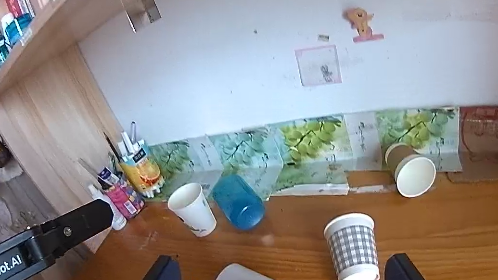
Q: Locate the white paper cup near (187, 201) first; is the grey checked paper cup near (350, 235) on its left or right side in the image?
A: Right.
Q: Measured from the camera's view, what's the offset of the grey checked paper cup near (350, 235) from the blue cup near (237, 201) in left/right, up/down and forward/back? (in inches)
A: 6.6 in to the right, then 1.3 in down, then 5.6 in back.
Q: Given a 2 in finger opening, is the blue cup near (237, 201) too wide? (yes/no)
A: Yes.
